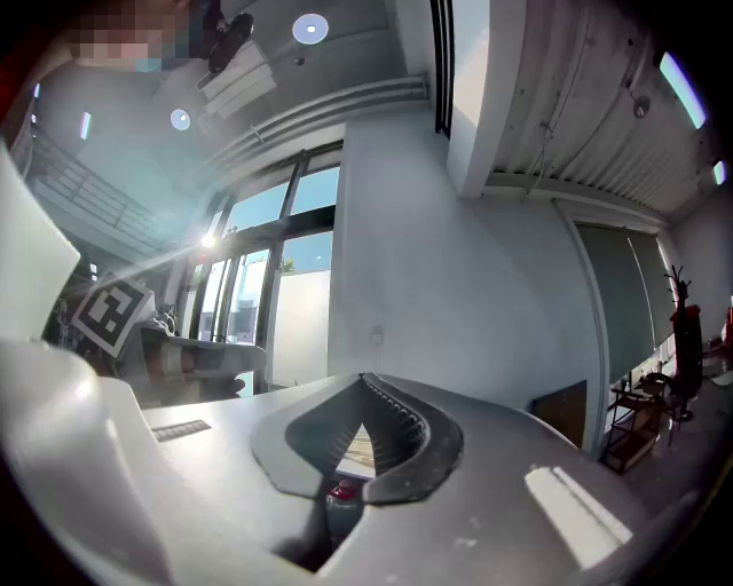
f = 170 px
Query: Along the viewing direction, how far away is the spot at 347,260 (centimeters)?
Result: About 140.5 cm.
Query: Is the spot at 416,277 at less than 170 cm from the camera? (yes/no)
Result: Yes.
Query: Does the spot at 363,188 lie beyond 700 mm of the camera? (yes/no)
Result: Yes.
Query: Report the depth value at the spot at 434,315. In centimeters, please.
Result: It's about 114.3 cm away.
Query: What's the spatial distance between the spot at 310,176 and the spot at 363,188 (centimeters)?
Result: Close to 134.5 cm.
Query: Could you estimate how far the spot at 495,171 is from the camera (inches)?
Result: 49.0 in, roughly.
